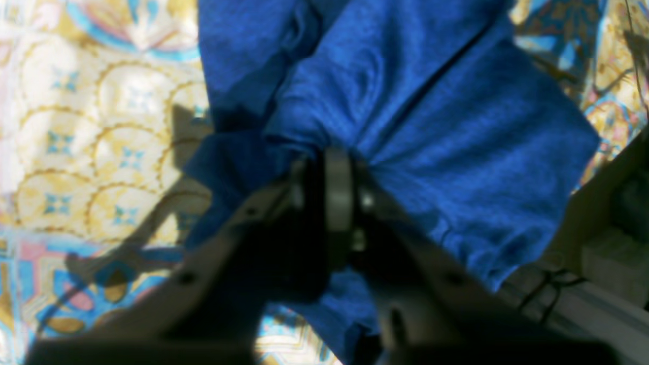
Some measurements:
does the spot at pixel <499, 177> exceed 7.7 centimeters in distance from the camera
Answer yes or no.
yes
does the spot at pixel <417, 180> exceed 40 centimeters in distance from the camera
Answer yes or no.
no
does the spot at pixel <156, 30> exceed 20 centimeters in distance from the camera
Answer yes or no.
no
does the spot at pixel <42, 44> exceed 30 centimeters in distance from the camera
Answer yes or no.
no
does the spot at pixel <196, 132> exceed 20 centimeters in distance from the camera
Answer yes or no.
no
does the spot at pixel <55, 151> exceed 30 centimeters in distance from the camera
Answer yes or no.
no
